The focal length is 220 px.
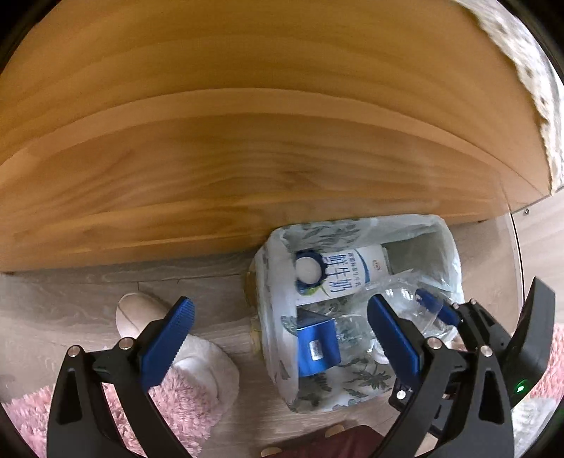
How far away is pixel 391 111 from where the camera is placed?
0.221 feet

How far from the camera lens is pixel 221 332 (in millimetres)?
344

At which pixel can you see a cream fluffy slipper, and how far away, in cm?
(197, 356), 24.6 cm

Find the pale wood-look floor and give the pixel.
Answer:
(88,289)

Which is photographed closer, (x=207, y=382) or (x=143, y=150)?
(x=143, y=150)

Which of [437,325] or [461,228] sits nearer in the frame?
[437,325]

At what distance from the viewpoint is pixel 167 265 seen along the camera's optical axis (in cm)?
35.0

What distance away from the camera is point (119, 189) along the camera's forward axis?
0.087 meters

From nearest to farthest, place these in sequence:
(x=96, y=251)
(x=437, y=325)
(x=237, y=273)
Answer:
(x=96, y=251), (x=437, y=325), (x=237, y=273)

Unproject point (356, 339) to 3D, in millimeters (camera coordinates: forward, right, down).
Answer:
(296, 119, 158)

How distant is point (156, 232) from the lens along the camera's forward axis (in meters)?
0.163

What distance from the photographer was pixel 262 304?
0.241 meters

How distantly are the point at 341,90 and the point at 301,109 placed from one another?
16mm

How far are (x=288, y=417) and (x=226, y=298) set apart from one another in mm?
276

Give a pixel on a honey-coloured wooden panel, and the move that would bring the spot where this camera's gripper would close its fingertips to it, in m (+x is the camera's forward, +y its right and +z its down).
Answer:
(247, 159), offset (-0.039, -0.014, -0.070)

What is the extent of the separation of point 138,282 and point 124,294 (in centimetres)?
4.1

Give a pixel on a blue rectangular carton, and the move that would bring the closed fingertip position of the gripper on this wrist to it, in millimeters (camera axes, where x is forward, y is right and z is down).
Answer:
[317,345], offset (90, 43, 87)

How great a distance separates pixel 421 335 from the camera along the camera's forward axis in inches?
2.74

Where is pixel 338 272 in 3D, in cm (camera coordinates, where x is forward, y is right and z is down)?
(31.6, 8.8, 5.3)

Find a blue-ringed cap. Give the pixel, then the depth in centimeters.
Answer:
[310,271], 29.6 centimeters

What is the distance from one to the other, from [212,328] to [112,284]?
0.707ft

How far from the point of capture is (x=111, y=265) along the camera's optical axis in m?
0.324
